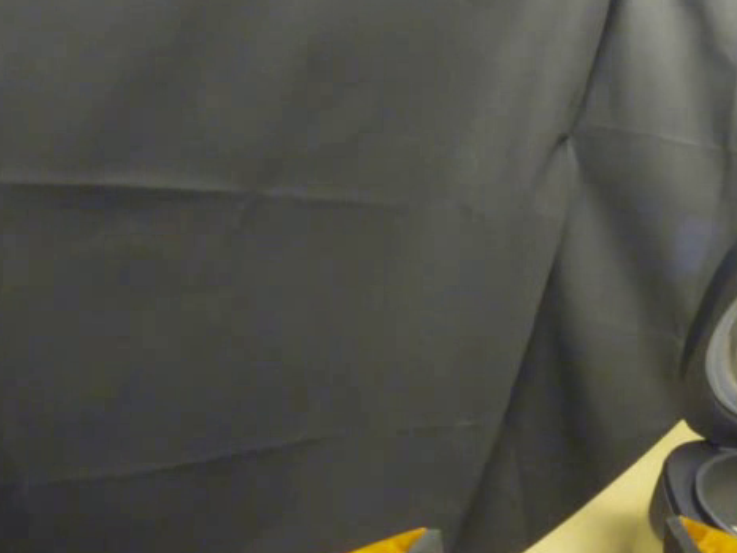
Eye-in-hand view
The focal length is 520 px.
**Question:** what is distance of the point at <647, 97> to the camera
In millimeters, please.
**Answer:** 823 millimeters

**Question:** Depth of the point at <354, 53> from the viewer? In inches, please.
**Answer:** 25.8 inches

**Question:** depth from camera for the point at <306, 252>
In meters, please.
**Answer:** 0.689 meters

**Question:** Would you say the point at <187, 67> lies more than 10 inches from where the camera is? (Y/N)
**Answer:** Y

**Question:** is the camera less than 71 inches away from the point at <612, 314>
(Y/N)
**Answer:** Y

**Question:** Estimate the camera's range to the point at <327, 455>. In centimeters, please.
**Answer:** 75.8 centimeters

